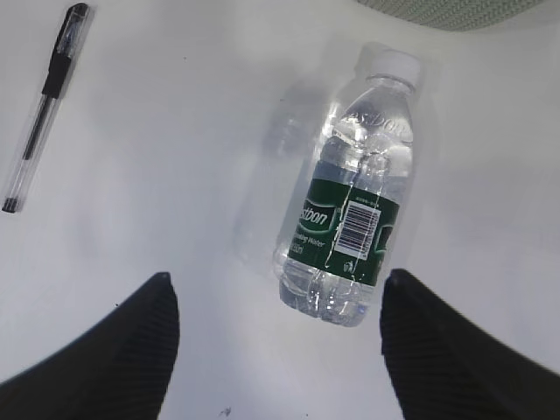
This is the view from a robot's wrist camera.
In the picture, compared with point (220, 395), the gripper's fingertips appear higher.
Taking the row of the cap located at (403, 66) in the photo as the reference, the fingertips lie below it.
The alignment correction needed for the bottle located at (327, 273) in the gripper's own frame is 0.03 meters to the right and 0.07 meters down.
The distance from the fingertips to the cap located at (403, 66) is 0.20 meters.
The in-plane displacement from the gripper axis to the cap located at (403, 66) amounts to 0.08 meters to the right and 0.03 meters up.
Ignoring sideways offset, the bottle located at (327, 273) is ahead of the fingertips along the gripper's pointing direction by 0.11 meters.
